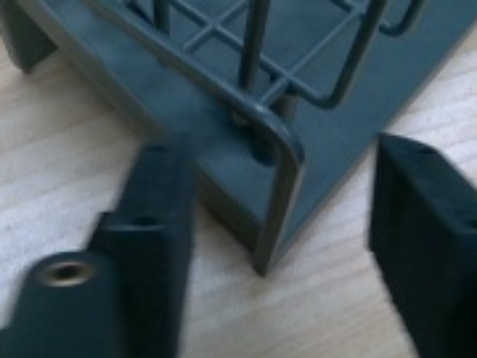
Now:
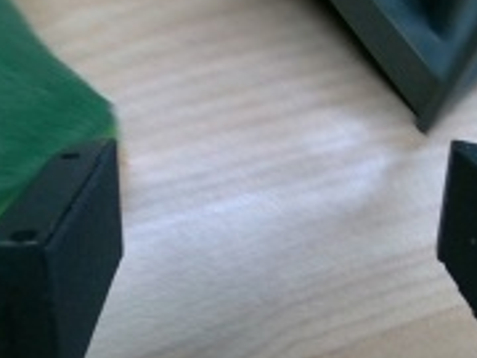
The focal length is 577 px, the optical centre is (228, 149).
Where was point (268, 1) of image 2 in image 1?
[84, 116]
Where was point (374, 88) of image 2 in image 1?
[206, 220]
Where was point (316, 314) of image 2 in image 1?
out of view
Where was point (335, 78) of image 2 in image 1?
hidden
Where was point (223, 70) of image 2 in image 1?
[23, 219]
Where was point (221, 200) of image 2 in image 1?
out of view
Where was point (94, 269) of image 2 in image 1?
on the gripper
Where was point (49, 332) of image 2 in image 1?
on the gripper
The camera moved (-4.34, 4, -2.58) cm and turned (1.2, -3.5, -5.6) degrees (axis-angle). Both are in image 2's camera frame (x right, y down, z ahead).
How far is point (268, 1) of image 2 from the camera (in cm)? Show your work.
Match in image 1: (84, 116)
Lens distortion: small
Corrected for the turn = (84, 116) rotated by (-1.2, 3.5, 5.6) degrees = (124, 116)
Shift in x = 124 - 268 = -144 px
Pixels from centre = 124 - 228 = -104 px
Depth = (focal length × move right - pixels from centre × move ahead) / shift = (577 × (-4.34) - (-104) × (-2.58)) / (-144) = (-2504.18 - 268.32) / (-144) = -2772.5 / (-144) = 19.3 cm
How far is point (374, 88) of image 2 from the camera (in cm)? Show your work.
Match in image 1: (206, 220)
Lens distortion: small
Corrected for the turn = (206, 220) rotated by (-1.2, 3.5, 5.6) degrees = (234, 231)
Shift in y = 231 - 88 = 143 px
Pixels from centre = 231 - 149 = 82 px
Depth = (focal length × move down - pixels from centre × move ahead) / shift = (577 × 4 - 82 × (-2.58)) / 143 = (2308 - (-211.56)) / 143 = 2519.56 / 143 = 17.6 cm
